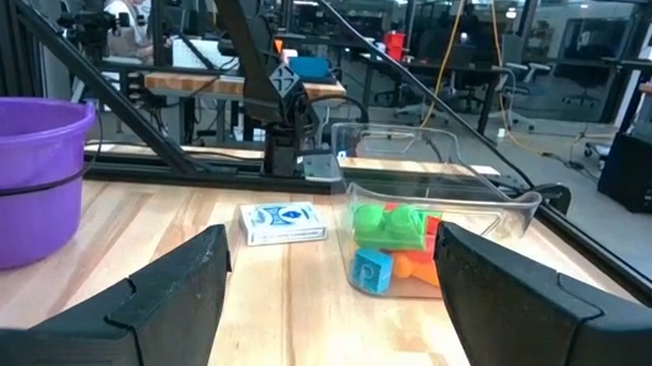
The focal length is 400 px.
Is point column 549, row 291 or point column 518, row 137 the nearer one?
point column 549, row 291
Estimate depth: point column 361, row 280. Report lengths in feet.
1.3
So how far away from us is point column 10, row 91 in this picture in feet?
1.6
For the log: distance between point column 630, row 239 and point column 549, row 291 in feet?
9.8
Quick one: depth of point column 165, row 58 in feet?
5.3
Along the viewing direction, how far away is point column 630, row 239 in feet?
8.0
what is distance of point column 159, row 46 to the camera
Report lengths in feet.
5.3
